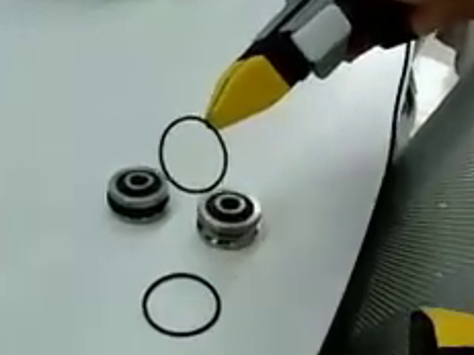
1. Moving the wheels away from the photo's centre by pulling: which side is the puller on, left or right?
left
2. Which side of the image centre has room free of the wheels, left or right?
right
